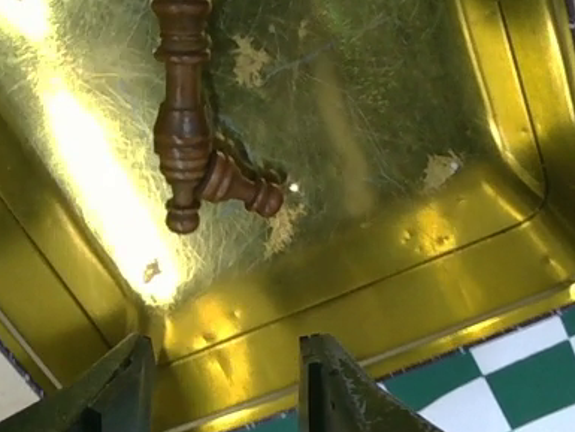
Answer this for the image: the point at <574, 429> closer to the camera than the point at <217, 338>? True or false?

False

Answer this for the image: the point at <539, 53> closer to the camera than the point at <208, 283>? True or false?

True

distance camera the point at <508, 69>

Approximately 199 millimeters

